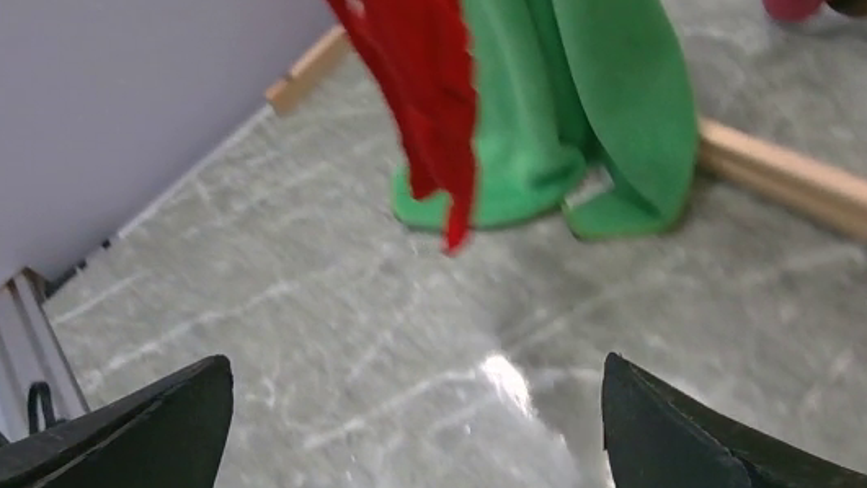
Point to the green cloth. column 562, row 87
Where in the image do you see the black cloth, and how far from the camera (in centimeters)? I don't see a black cloth.
